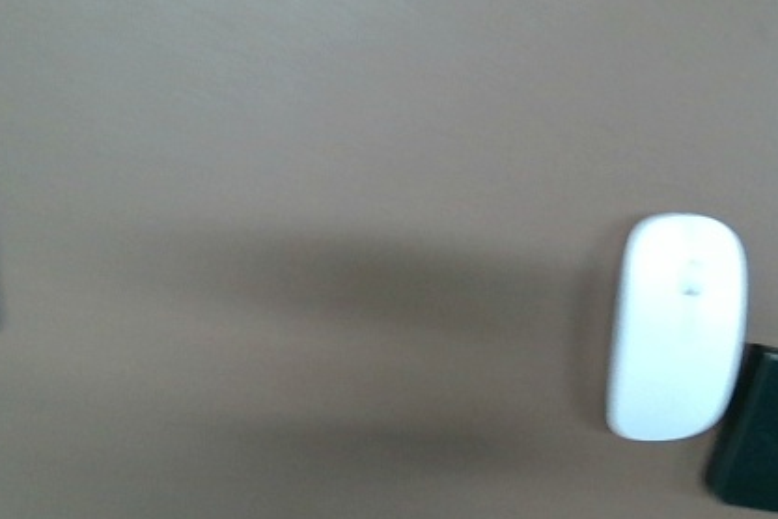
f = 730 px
<question>Roughly how long would you say the white mouse seen at (683,275) is in m?</question>
<answer>My estimate is 0.111 metres.</answer>
<question>Any idea how wide the white mouse seen at (683,275) is in m?</question>
<answer>Looks like 0.061 metres.</answer>
<question>Let me know the depth of the white mouse seen at (683,275). Give it in m.</question>
<answer>0.333 metres.</answer>
